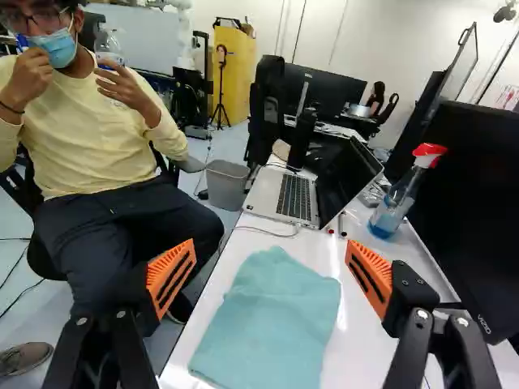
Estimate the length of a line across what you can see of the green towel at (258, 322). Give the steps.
Actual span: about 16.8 cm
Edge pixels: (221, 303), (323, 356)
Apparent span = sqrt((323 - 221)^2 + (356 - 303)^2) = 115 px
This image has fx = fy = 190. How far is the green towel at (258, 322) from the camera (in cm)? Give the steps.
Distance from the camera = focal length * actual span / apparent span = 190 * 16.8 / 115 = 27.8 cm
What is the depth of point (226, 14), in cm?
368.0
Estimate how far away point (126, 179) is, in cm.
71.6
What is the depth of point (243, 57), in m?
3.516
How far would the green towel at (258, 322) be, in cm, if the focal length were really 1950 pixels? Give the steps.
Distance from the camera = focal length * actual span / apparent span = 1950 * 16.8 / 115 = 284.9 cm
